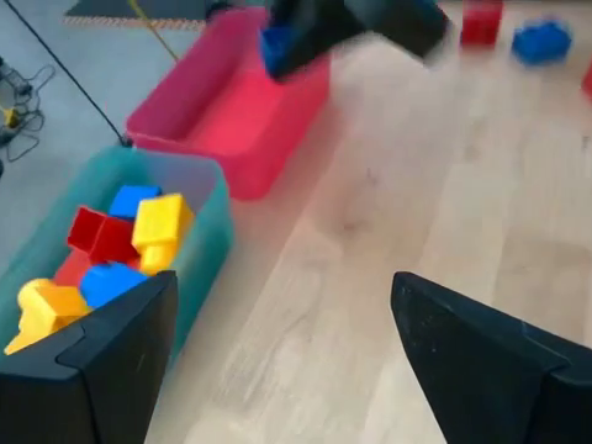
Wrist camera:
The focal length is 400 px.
Select the object farther from the gripper's fingertips: the blue brick at (543, 38) or the teal bin at (186, 174).

The blue brick

Judging by the photo, is the small blue block at (110, 279) more to the left or more to the right than the blue brick at (543, 38)?

Left

Sideways direction to move the gripper toward the yellow block at (52, 304)?

Left

Is the yellow block at (52, 304) down or up from the teal bin at (186, 174) as it appears in the image?

Down

